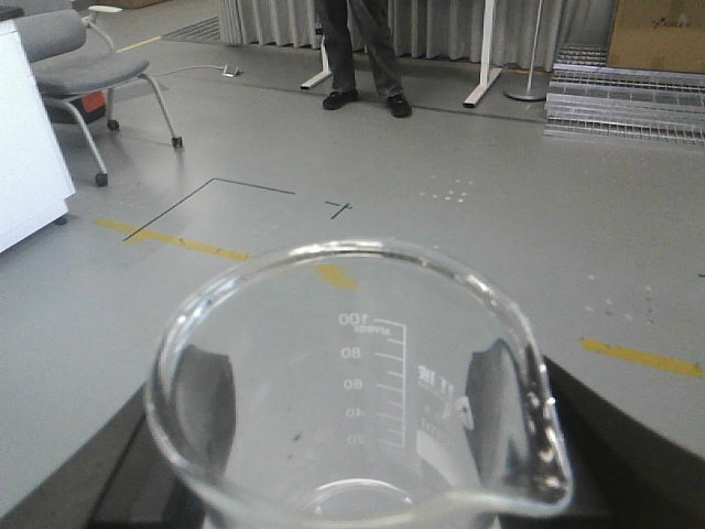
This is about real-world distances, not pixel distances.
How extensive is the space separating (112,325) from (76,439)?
0.417 m

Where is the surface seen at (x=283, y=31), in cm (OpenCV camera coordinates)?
(-52.1, -164.6, 419.4)

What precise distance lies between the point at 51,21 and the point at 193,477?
287.9 centimetres

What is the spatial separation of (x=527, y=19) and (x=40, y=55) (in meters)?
2.706

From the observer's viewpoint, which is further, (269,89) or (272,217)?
(269,89)

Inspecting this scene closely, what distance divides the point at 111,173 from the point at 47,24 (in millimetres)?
689

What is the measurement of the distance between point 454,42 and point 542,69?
1.960 ft

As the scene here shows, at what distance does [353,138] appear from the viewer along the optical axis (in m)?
2.767

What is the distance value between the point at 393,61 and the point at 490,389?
300.4 centimetres

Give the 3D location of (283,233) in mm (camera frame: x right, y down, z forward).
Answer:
(-257, -49, 2052)

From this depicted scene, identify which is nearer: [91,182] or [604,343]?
[604,343]

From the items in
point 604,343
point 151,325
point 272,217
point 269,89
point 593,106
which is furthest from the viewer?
point 269,89

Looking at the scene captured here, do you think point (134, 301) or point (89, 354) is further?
point (134, 301)

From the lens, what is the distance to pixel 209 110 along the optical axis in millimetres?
3199

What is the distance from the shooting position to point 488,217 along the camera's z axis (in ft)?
6.813

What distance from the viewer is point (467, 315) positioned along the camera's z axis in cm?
11.7

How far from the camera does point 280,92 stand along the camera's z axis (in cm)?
342.0

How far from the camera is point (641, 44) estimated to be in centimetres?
271.3

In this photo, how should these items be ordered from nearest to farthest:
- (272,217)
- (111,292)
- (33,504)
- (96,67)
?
(33,504), (111,292), (272,217), (96,67)

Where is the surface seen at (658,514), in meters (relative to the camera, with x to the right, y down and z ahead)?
(0.041, 0.036, 0.073)

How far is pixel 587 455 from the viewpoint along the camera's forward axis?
90 mm

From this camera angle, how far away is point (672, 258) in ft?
5.952

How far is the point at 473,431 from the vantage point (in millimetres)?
121
